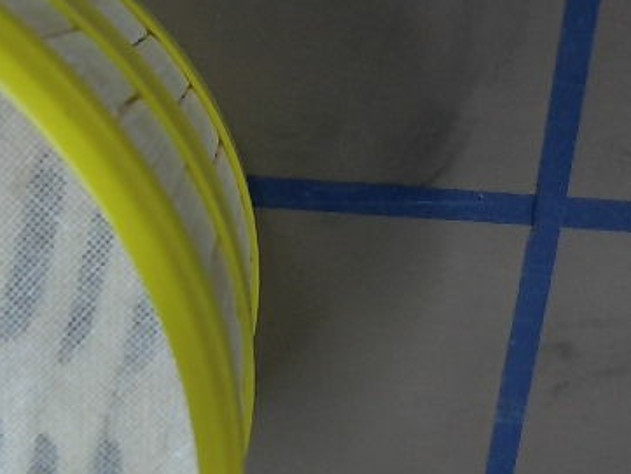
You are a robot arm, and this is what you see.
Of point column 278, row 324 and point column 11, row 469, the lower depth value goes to point column 11, row 469.
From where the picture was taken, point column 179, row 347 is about 129 millimeters away.
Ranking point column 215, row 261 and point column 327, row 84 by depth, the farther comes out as point column 327, row 84.
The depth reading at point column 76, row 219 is 160 millimeters.
